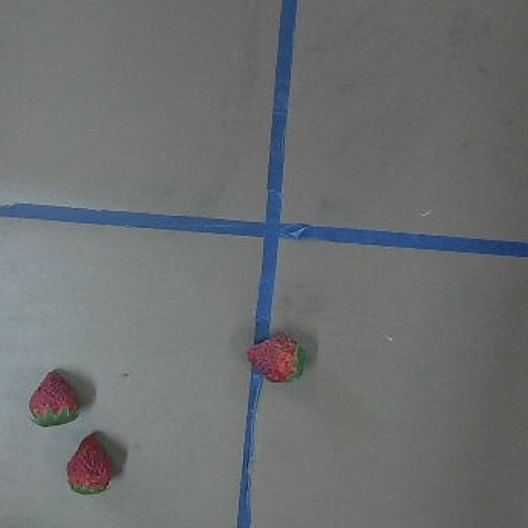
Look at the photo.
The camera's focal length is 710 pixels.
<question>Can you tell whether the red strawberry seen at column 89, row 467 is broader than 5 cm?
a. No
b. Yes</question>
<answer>a. No</answer>
